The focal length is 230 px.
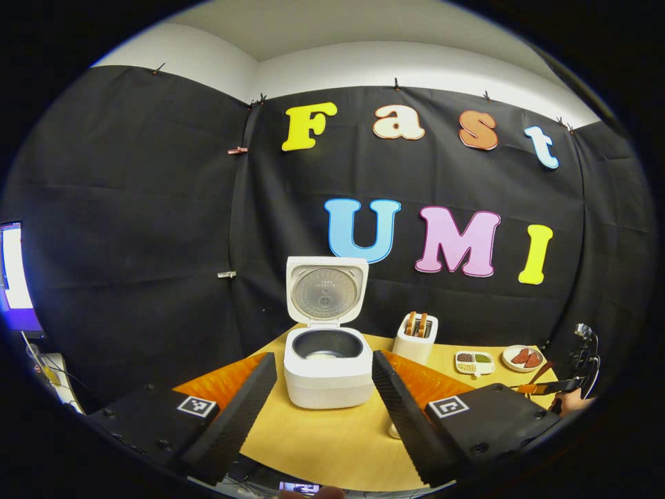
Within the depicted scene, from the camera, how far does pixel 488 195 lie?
72.9cm

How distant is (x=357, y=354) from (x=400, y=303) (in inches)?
16.94

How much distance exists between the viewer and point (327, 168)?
3.075ft

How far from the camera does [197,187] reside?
2.776ft

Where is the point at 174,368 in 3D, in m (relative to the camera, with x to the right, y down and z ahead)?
(-0.749, 0.646, 0.713)

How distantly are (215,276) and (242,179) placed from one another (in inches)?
23.13

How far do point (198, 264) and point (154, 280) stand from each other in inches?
9.73

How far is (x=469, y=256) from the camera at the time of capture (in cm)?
77.9

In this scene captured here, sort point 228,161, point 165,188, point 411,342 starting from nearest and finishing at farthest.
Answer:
1. point 411,342
2. point 165,188
3. point 228,161

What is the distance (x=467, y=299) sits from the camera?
2.538 ft

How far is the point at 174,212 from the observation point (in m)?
0.756

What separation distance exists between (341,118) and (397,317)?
42.56 inches

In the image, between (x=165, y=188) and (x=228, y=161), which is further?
(x=228, y=161)

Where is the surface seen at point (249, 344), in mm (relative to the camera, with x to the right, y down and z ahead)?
(-479, 632, 1119)

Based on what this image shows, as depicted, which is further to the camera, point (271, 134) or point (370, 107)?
point (271, 134)

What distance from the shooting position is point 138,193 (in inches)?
22.98

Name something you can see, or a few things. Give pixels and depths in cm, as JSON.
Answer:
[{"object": "white rice cooker", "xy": [327, 367], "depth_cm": 42.6}]

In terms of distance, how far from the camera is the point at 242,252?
3.572 ft
